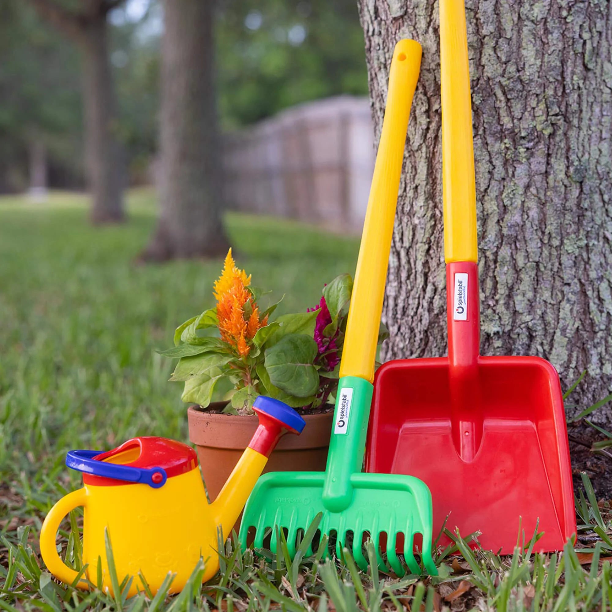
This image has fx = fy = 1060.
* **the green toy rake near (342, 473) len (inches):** 20.3
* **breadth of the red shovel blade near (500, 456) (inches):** 8.6
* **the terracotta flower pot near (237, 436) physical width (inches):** 5.4
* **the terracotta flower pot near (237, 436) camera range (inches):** 42.9
